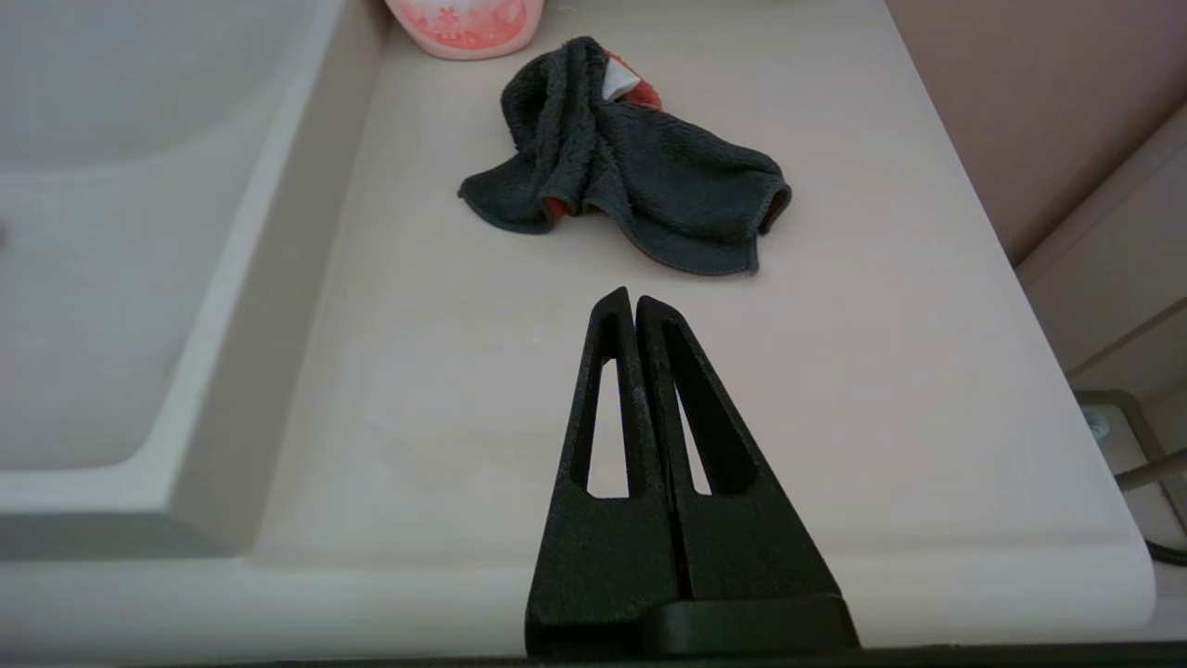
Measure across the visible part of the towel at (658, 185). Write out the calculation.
True span: about 16.6 cm
Opposite edges: (502, 113), (763, 235)
Span in the image = sqrt((763 - 502)^2 + (235 - 113)^2) = 288 px
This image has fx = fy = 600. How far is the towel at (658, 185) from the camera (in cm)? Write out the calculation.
Distance from the camera = focal length * true span / span in the image = 600 * 16.6 / 288 = 34.6 cm
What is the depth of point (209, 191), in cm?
40.0
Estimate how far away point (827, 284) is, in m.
0.318
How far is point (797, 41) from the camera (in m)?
0.424
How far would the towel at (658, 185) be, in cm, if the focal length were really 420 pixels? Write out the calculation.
Distance from the camera = focal length * true span / span in the image = 420 * 16.6 / 288 = 24.2 cm
